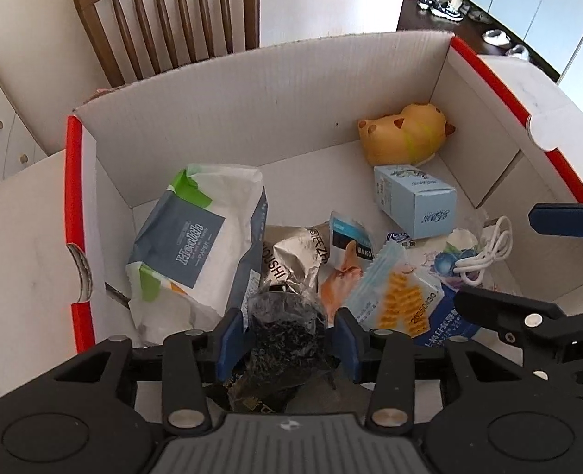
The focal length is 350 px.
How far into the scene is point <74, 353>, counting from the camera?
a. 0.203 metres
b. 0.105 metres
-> a
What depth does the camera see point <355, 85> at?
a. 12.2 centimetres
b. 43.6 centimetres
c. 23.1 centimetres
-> c
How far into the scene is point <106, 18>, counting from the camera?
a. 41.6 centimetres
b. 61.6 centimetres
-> b
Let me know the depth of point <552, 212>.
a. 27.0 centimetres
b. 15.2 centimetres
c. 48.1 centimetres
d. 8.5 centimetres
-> b
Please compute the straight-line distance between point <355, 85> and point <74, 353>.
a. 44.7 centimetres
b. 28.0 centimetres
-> b
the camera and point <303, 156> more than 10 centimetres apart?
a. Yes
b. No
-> a
